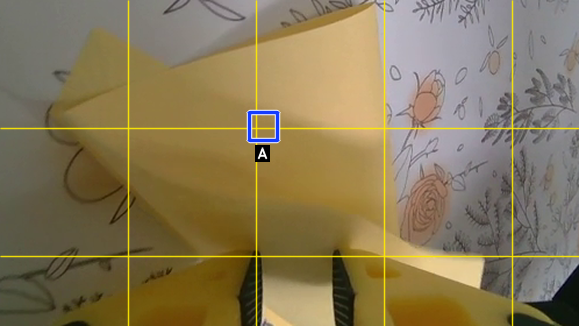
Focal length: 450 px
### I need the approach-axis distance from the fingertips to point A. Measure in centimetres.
1.9 cm

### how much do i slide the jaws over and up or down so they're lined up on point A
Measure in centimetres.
0.8 cm to the left, 2.3 cm up

